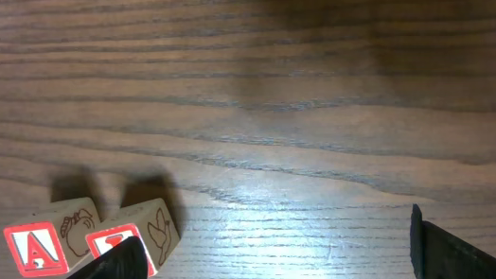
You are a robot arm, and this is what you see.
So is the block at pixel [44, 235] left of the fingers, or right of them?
Left.
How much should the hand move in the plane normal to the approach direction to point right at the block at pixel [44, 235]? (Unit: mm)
115 mm left; 35 mm down.
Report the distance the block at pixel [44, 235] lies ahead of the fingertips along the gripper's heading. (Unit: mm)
Around 48 mm.
